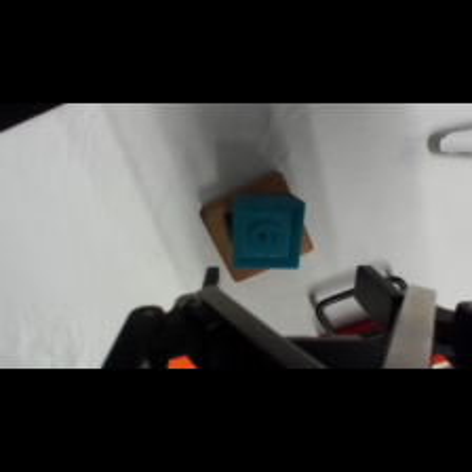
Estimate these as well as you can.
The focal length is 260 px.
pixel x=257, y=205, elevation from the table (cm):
8.7
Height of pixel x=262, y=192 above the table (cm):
3.7
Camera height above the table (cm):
27.9
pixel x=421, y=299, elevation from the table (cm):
18.6
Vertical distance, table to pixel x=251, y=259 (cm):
8.7
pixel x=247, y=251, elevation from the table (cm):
8.8
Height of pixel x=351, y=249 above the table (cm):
0.0
